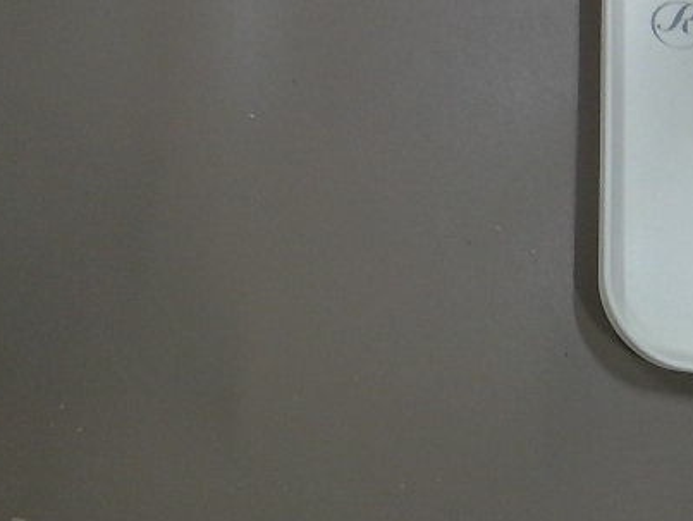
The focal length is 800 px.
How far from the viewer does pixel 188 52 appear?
0.330m

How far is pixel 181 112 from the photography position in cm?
32.1

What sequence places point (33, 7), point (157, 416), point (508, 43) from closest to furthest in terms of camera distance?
point (157, 416) < point (33, 7) < point (508, 43)

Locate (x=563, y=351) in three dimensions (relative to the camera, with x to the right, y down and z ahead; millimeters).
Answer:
(87, 37, 316)

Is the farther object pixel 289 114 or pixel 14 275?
pixel 289 114

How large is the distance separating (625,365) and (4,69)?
0.269 metres

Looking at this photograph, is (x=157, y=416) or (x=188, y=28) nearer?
(x=157, y=416)

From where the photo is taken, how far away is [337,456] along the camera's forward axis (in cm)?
28.8

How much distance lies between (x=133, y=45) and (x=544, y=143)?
0.175 meters

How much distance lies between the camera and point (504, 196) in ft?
1.098

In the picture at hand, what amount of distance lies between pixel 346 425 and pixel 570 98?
17.8cm

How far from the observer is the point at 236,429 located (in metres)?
0.285

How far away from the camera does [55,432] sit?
275 millimetres

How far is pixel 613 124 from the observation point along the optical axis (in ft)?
1.166

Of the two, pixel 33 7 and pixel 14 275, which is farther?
pixel 33 7

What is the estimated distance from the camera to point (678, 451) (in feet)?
1.020

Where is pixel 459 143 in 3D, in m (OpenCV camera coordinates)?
(0.048, -0.049, 0.339)

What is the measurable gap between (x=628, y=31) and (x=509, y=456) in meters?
0.209

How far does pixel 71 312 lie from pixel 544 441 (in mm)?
181

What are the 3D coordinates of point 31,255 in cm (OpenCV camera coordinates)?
(-11.2, -0.2, 29.3)

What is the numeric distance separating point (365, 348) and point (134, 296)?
86 mm

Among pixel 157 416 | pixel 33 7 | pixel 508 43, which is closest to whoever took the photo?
pixel 157 416

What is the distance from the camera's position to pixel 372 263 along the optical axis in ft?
1.032
